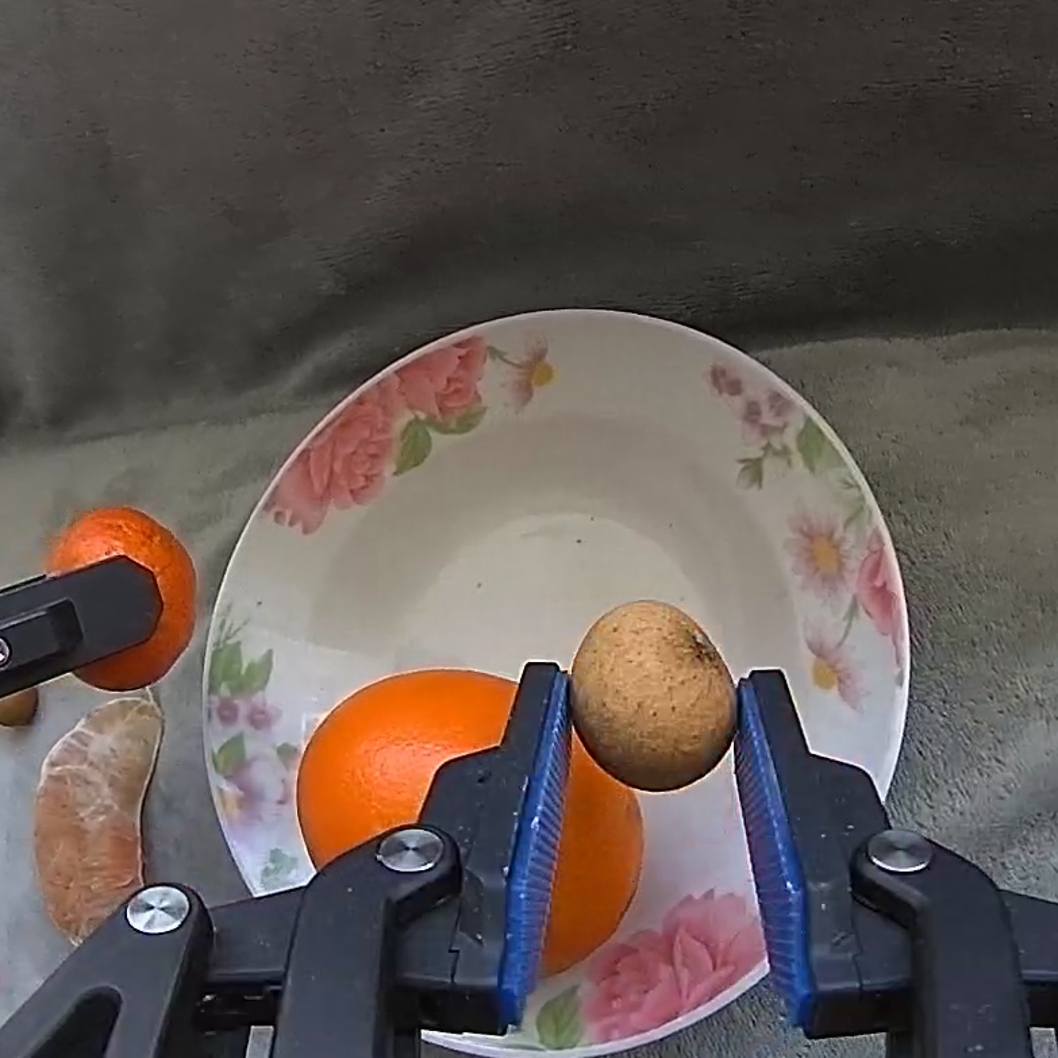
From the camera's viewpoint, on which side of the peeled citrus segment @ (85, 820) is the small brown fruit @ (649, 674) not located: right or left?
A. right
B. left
B.
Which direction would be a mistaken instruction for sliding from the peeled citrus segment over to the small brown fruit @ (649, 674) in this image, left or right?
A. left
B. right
A.
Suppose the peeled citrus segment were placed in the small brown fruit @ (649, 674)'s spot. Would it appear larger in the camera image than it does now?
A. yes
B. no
A.
